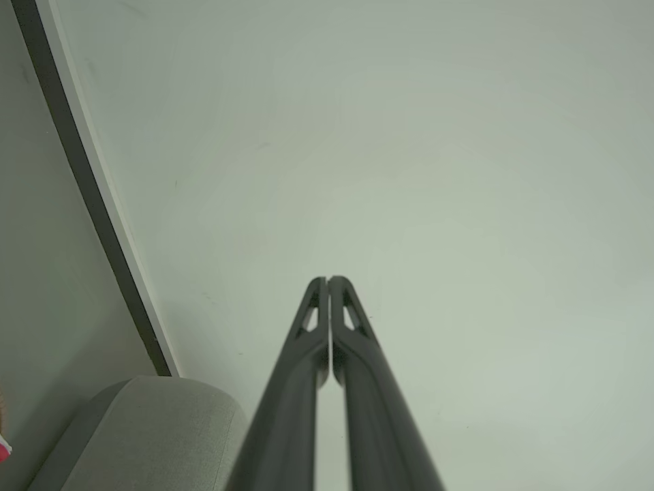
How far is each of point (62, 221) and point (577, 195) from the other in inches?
38.47

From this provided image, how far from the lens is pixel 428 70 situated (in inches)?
21.23

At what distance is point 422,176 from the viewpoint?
628mm

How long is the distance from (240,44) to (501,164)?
1.606 ft

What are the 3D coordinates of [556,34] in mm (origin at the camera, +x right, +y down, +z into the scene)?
(348, -321, 505)

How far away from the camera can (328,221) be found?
0.678m

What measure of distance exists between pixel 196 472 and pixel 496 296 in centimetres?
69.5

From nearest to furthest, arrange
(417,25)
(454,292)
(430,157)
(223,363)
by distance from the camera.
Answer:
(417,25), (430,157), (454,292), (223,363)

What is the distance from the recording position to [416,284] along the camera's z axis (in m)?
0.751

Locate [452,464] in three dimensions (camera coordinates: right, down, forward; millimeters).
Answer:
(447, 776, 1134)

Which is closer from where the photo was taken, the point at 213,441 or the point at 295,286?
the point at 213,441

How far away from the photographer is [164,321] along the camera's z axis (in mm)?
835

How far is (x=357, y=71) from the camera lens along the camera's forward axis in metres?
0.543

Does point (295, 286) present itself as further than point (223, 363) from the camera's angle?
No

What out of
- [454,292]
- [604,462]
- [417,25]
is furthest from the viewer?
[604,462]

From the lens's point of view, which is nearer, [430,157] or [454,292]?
[430,157]

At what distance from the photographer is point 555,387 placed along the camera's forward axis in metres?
0.910

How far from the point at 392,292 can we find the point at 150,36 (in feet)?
2.172

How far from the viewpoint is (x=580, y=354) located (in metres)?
0.839

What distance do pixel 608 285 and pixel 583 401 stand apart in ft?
1.453

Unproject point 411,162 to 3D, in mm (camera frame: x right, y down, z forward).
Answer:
(155, -151, 615)

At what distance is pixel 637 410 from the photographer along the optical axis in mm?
961

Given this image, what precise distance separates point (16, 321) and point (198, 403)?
33.0 centimetres
